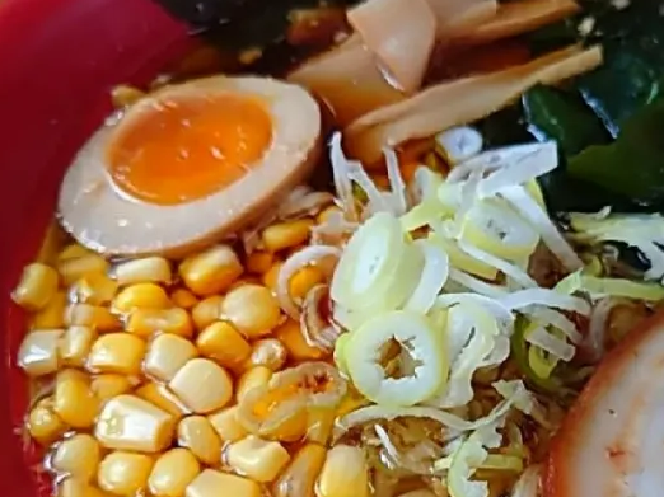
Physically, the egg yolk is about 30 millimeters in length.
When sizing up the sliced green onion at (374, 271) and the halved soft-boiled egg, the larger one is the halved soft-boiled egg.
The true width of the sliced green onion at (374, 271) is 14 millimeters.
